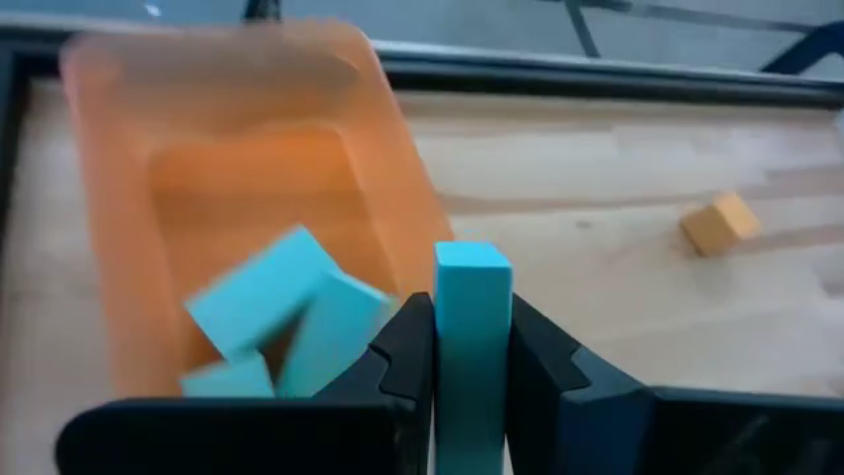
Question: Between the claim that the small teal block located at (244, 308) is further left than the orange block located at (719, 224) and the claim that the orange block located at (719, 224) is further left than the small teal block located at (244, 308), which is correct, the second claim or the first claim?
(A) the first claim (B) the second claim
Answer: (A) the first claim

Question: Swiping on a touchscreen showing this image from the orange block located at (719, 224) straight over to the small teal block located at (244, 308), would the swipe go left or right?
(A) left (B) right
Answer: (A) left

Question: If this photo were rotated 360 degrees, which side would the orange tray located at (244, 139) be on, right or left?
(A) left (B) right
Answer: (A) left

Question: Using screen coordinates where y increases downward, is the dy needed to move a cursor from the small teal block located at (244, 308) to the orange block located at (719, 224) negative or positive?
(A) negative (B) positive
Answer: (A) negative

